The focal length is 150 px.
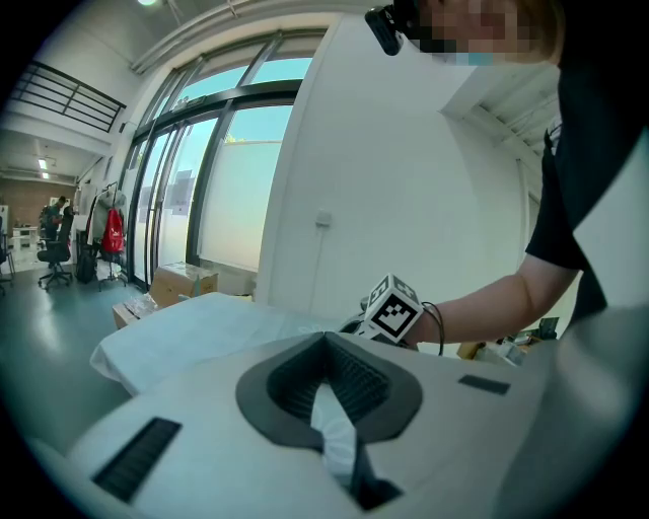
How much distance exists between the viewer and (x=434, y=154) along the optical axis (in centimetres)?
84.2

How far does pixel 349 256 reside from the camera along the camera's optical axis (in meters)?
0.953

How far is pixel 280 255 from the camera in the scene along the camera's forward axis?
98.1cm

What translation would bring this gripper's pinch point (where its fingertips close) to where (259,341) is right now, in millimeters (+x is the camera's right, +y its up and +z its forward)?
(-223, -219, 336)

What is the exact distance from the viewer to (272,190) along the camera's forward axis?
3.045 feet

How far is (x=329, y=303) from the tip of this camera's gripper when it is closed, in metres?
0.912

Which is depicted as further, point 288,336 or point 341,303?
point 341,303

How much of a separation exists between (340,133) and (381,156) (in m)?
0.329

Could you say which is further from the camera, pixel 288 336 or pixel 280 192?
pixel 280 192

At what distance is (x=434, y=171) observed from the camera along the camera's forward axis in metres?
0.857

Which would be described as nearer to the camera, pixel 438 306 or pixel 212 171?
pixel 438 306

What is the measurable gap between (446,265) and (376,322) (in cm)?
105.3

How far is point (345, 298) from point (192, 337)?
2.717 ft

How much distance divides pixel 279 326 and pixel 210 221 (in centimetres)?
145.3

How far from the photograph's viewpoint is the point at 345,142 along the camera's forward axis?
34.78 inches

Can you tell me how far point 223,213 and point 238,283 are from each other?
2.608 feet

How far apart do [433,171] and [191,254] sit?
7.608ft

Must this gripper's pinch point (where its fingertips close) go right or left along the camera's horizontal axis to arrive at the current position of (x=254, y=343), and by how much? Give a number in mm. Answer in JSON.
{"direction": "left", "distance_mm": 235}

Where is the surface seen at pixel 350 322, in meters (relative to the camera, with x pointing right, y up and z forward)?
(0.053, -0.131, 0.297)

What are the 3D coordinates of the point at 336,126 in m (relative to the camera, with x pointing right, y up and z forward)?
(0.082, 0.931, 0.874)

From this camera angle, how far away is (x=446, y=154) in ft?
2.730

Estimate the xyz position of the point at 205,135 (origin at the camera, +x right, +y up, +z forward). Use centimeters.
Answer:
(-142.0, 147.6, 124.4)

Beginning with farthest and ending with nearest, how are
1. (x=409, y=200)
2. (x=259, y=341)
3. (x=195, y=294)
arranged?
(x=409, y=200), (x=195, y=294), (x=259, y=341)

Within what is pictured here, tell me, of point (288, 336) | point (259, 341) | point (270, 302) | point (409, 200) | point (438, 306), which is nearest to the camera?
point (438, 306)

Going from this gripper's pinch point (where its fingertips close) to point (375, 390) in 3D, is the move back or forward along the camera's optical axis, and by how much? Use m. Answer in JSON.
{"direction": "back", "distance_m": 0.058}

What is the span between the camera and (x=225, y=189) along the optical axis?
1.314 meters

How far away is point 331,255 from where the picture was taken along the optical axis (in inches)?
37.82
